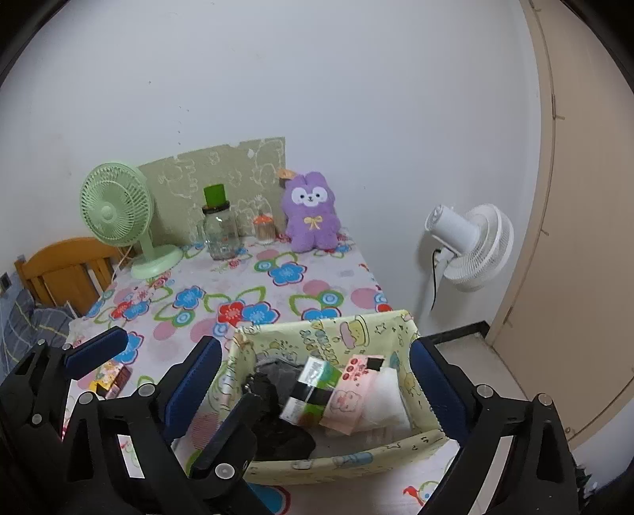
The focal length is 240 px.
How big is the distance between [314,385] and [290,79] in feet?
2.22

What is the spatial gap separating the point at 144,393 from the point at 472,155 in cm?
95.3

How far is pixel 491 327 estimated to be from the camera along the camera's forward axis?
3.513 feet

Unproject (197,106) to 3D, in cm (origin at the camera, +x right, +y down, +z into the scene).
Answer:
(-31.8, -44.6, 49.0)

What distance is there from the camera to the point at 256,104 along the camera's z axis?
20.47 inches

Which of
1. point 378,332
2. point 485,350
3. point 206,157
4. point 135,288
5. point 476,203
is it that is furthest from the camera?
point 485,350

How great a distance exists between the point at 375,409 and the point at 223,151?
66.7 centimetres

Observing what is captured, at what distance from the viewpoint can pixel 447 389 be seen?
0.07 metres

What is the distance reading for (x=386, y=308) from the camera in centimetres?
41.0

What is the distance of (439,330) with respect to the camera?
3.608 ft

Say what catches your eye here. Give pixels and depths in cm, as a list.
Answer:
- pink wipes pack (349, 396): 21.9 cm
- white padded pack (386, 400): 20.8 cm
- green tissue pack (313, 384): 21.4 cm
- yellow fabric bin (337, 341): 26.4 cm
- dark crumpled garment (277, 432): 18.9 cm

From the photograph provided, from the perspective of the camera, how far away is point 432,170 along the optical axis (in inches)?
26.41

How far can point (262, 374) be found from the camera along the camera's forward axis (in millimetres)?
230

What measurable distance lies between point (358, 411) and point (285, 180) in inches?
22.99

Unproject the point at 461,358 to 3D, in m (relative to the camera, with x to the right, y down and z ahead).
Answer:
(0.772, 0.461, 1.068)

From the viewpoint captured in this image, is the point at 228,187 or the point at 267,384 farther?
the point at 228,187

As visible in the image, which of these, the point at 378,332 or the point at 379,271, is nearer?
the point at 378,332

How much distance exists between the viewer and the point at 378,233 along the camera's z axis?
765mm
